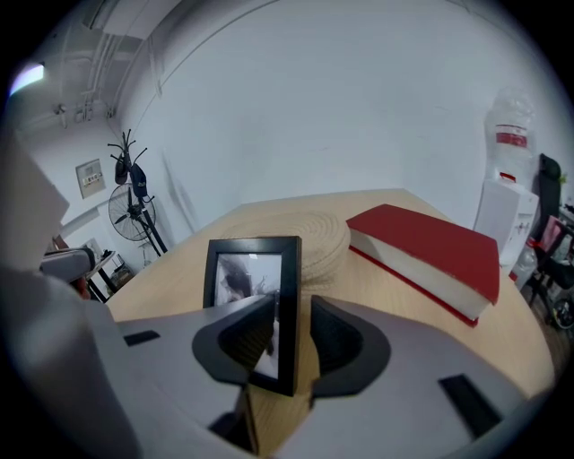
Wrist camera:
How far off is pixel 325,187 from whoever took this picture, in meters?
0.73
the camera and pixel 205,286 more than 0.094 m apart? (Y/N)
Y
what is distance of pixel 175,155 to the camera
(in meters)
0.94
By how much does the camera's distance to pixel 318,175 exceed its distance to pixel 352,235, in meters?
0.46
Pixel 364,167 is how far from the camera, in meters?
0.61
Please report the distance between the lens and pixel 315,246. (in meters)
0.15
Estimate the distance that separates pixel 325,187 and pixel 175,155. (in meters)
1.35
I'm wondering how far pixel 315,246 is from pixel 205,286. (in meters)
0.13
